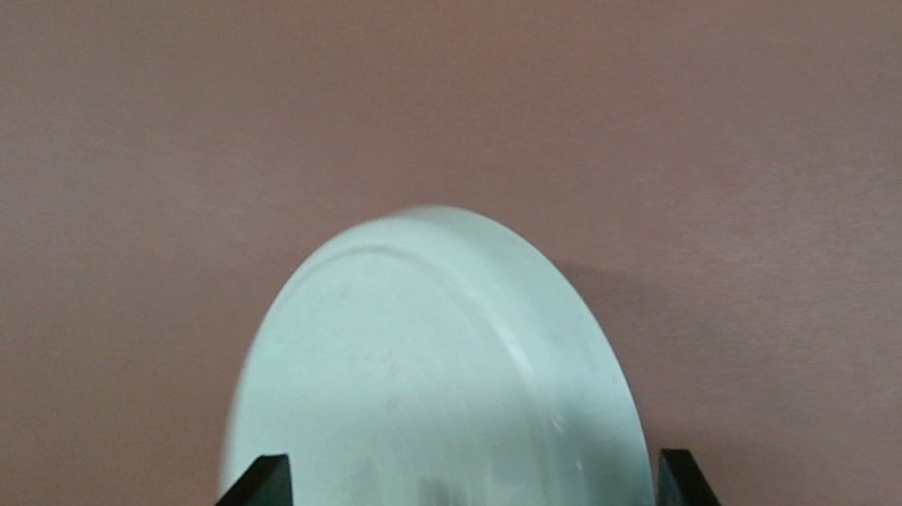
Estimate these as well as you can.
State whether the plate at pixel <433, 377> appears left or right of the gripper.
left
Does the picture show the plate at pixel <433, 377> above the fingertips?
yes
